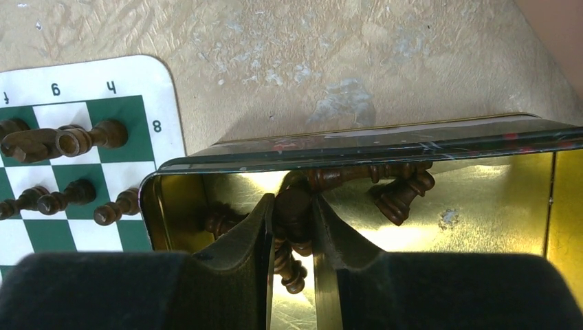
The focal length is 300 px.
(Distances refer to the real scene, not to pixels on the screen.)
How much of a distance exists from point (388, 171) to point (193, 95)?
0.347 ft

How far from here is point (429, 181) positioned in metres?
0.133

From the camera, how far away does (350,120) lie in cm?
14.6

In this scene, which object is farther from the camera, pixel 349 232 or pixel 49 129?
pixel 49 129

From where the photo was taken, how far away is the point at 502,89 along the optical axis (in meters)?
0.130

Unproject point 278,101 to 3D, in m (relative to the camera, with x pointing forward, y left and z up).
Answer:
(0.150, 0.010, 0.034)

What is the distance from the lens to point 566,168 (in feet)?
0.411

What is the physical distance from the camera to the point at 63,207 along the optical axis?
0.166m

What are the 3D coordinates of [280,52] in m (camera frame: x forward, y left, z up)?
(0.143, 0.008, 0.056)

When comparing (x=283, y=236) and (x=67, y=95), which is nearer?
(x=283, y=236)

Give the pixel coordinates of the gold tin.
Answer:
(481,186)

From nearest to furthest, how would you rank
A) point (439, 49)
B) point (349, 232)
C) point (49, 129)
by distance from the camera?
1. point (349, 232)
2. point (439, 49)
3. point (49, 129)

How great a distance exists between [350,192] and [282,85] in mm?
64

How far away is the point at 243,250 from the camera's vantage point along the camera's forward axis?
0.260 ft

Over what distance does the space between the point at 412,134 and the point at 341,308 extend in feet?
0.270

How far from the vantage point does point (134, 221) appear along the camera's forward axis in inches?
7.27

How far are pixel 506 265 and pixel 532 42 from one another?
0.441 ft

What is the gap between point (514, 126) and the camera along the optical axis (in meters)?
0.105
